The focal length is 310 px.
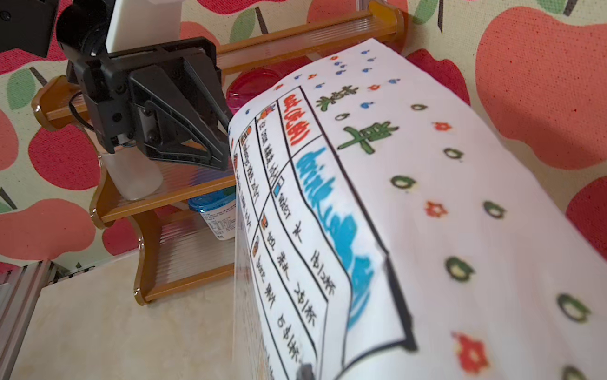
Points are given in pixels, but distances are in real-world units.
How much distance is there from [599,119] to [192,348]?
54.8 cm

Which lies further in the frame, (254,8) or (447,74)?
(254,8)

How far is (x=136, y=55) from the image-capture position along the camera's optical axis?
21.1cm

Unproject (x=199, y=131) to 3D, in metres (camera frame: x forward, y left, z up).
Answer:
(0.191, 0.062, 0.033)

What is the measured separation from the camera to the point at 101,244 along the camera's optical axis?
67.0cm

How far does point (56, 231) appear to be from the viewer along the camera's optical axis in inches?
24.63

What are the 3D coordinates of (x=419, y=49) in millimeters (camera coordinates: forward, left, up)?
(486, -180, 201)

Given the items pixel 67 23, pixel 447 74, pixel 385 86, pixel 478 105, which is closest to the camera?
pixel 385 86

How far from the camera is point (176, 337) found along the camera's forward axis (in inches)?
18.88

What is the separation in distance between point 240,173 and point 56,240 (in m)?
0.659

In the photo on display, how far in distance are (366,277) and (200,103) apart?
0.180m

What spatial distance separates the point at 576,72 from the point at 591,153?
7.1cm

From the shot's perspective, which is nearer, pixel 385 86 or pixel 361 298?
pixel 361 298

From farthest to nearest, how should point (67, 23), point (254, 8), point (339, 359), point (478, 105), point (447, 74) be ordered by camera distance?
1. point (254, 8)
2. point (447, 74)
3. point (478, 105)
4. point (67, 23)
5. point (339, 359)

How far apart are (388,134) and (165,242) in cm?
59.4

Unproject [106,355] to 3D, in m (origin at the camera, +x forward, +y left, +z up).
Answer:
(0.477, 0.303, -0.238)

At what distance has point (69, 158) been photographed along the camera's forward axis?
556mm

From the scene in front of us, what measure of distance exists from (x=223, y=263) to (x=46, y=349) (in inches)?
11.74

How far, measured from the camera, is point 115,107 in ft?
0.667

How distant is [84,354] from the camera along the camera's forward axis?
1.591 feet

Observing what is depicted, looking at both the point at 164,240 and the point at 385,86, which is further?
the point at 164,240

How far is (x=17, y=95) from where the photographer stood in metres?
0.485

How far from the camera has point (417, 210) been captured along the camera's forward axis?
0.096 meters
